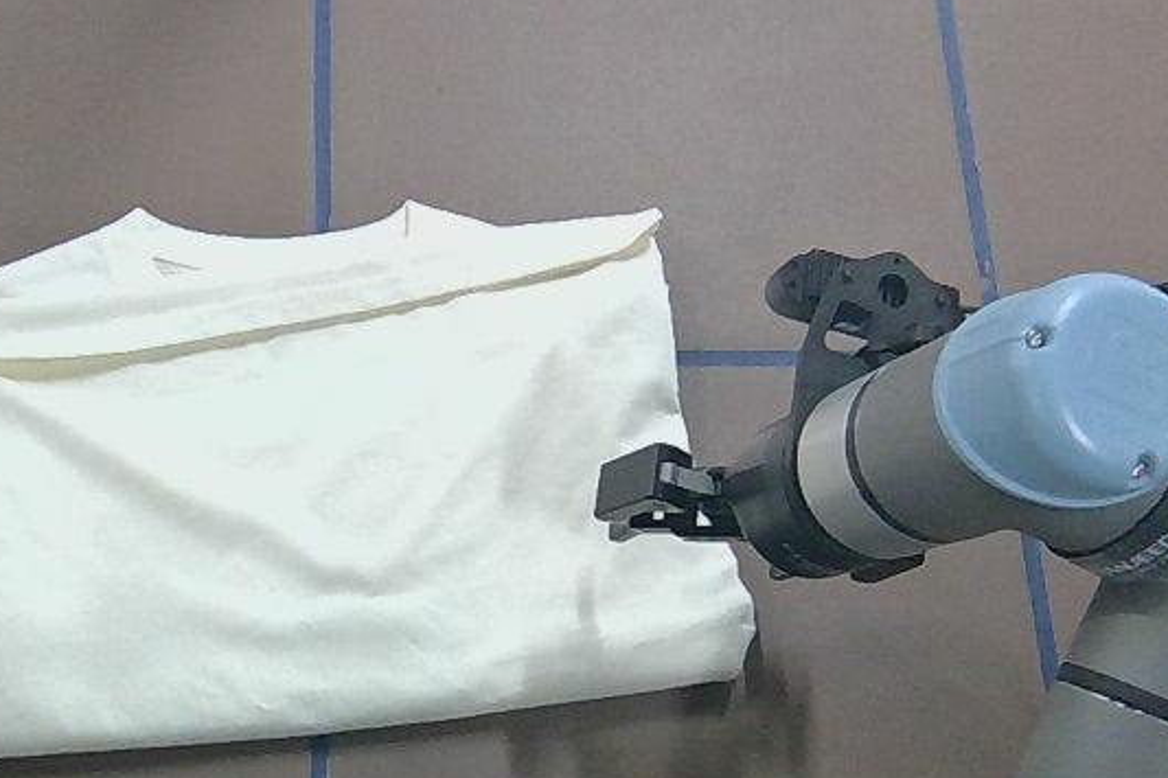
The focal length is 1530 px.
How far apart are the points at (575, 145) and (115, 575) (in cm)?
39.1
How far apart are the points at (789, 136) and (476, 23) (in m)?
0.211
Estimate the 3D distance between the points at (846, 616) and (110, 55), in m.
0.568
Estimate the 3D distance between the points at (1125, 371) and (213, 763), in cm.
48.8
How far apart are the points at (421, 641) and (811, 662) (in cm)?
21.3
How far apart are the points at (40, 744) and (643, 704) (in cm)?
32.2
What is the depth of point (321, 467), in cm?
86.2
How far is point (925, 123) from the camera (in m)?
0.966
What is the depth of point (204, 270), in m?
0.899
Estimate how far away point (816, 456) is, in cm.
62.0
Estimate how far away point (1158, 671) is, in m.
0.541
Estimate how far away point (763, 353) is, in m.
0.899
